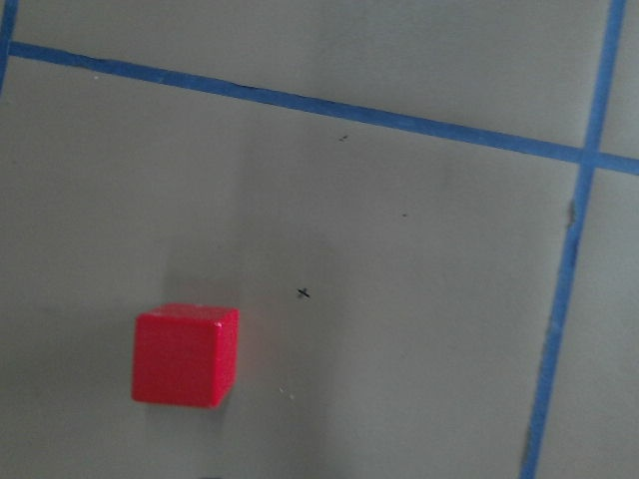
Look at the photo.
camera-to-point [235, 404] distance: 31 centimetres
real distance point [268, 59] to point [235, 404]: 23 centimetres
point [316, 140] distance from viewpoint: 31 centimetres
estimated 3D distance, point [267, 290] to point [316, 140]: 11 centimetres
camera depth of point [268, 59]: 31 centimetres
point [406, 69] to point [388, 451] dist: 25 centimetres
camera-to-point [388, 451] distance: 31 centimetres
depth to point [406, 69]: 31 centimetres
